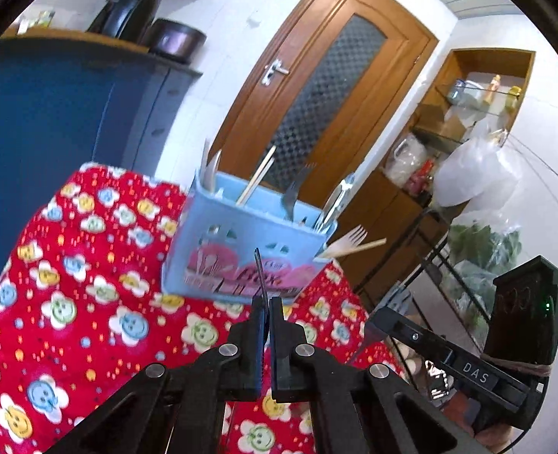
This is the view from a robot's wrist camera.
<question>For this image, is the camera closer to the spot at (379, 355) or not, when compared with the spot at (421, 122)?</question>
<answer>Yes.</answer>
<question>The light blue plastic utensil box at pixel (246, 255) — depth (mm)?</question>
<answer>237</answer>
<question>what's the real distance the smiley-flower printed cloth at pixel (82, 305) to the light blue plastic utensil box at pixel (246, 255)
(in mm)</question>
<answer>179</answer>
<question>What's the camera's distance to the smiley-flower printed cloth at pixel (82, 305) (mm)?</question>
<answer>158</answer>
<question>Distance, the spot at (421, 122) to the spot at (91, 129) (mm)?</question>
<answer>1558</answer>
<question>I'm trying to tell which is farther from the camera, the spot at (343, 127) or the spot at (205, 78).</question>
<answer>spot at (343, 127)</answer>
<question>Tell me whether the spot at (454, 364) is closer to the camera than the spot at (306, 110).</question>
<answer>Yes.</answer>
